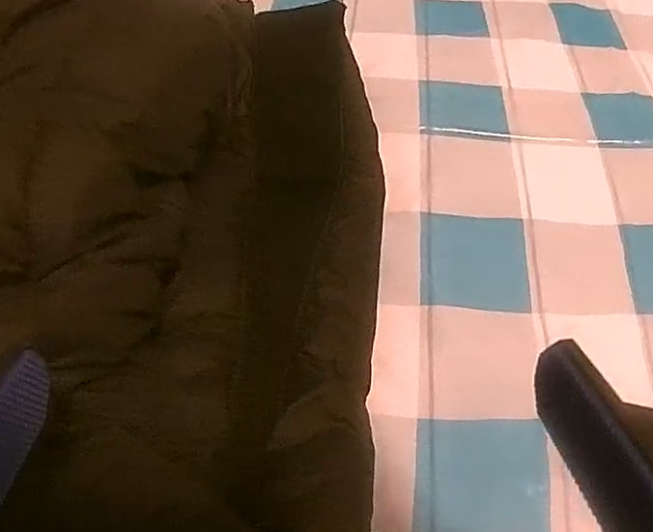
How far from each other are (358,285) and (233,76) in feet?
0.33

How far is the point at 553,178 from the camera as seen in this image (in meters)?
0.33

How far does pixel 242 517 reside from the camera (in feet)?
0.53

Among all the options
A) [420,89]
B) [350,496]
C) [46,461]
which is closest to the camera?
[46,461]

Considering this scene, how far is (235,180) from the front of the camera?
0.847ft

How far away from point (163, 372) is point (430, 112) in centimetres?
25.0

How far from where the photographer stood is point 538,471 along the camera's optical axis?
23.3cm

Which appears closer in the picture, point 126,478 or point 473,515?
point 126,478

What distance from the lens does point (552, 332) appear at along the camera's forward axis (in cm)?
27.3

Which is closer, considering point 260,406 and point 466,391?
point 260,406

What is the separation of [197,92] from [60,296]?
9.2cm

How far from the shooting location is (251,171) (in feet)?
0.86

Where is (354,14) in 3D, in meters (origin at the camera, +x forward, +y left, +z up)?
(0.433, -0.023, 0.194)

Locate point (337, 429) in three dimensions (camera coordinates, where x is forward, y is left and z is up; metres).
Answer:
(0.194, -0.004, -0.055)

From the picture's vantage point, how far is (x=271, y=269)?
0.24m

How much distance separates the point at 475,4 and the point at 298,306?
0.33 m

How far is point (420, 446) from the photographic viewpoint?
242mm

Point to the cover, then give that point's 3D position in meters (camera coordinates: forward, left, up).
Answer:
(624,116), at (0.359, -0.204, 0.094)
